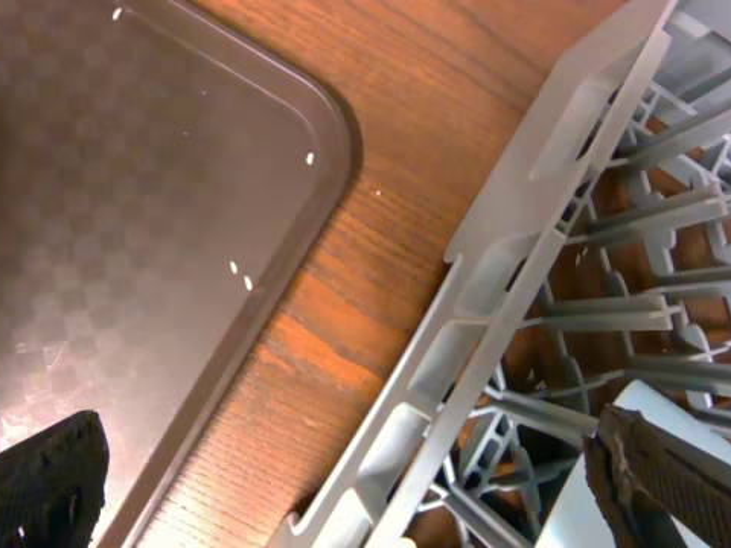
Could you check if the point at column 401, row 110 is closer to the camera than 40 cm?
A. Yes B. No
A
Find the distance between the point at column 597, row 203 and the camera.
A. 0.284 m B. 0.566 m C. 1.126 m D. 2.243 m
A
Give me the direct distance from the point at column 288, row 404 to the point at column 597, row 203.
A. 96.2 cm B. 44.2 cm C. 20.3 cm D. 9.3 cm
C
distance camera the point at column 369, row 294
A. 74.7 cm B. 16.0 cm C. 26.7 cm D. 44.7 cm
C
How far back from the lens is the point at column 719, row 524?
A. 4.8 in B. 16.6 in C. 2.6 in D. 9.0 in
C
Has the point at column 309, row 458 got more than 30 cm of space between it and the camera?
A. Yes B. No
B
